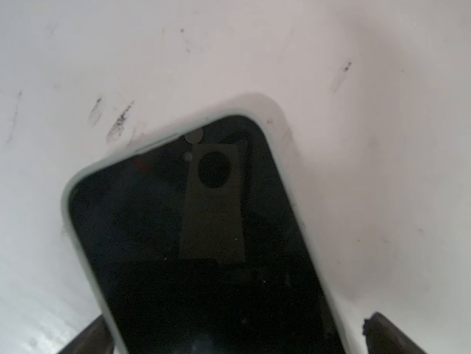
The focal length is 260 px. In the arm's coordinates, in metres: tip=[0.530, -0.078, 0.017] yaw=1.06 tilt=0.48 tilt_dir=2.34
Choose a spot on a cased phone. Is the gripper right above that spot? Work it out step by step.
Cased phone: pixel (211, 252)
Spot straight below the gripper: (238, 325)
Gap right in the picture: about -0.010 m
Gap up in the picture: about 0.026 m
Picture right, in the arm's axes = (cos(yaw), sin(yaw)) = (cos(1.06), sin(1.06)) = (0.489, 0.872)
Picture up, in the arm's axes = (-sin(yaw), cos(yaw)) = (-0.872, 0.489)
Move = gap right * picture right + gap up * picture up = -0.010 * (0.489, 0.872) + 0.026 * (-0.872, 0.489) = (-0.028, 0.004) m
Target = tip + move = (0.530, -0.078) + (-0.028, 0.004) = (0.502, -0.074) m
Distance to move = sqrt((-0.028)^2 + 0.004^2) = 0.028 m
Lined up (within 0.02 m)? 0.028 >= 0.02, so no
